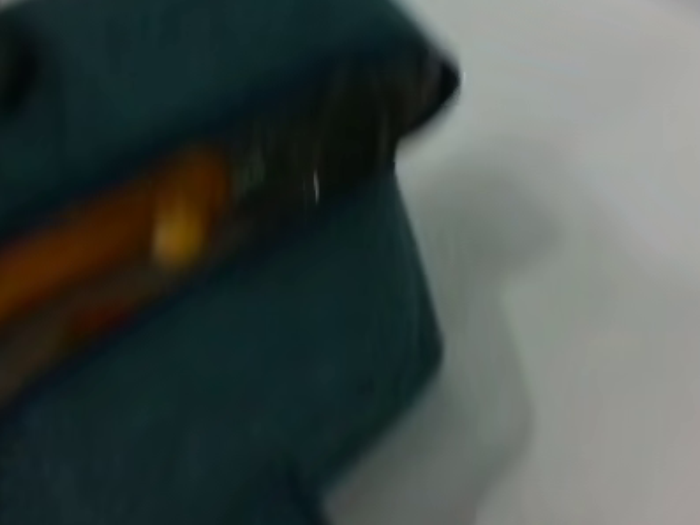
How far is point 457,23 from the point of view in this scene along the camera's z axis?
495 mm

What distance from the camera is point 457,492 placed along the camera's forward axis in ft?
1.13

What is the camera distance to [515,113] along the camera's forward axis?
0.45 metres

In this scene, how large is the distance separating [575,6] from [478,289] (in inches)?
6.42

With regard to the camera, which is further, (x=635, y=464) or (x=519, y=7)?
(x=519, y=7)

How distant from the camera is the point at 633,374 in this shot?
356 millimetres

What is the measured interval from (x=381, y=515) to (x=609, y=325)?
10.4cm

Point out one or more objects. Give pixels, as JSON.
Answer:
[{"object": "banana", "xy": [59, 279]}]

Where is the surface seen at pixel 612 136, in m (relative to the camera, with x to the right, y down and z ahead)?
(0.105, -0.050, 0.428)

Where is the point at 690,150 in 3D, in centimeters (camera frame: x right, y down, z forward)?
(13.2, -4.3, 41.4)

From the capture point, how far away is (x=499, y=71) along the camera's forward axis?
46.8cm

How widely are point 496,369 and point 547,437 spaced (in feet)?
0.11

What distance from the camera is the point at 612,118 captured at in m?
0.43

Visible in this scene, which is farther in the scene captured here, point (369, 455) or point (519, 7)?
point (519, 7)

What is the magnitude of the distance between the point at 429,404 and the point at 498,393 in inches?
0.94

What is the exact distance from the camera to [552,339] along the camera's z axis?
0.37m

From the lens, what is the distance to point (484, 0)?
50.1 cm
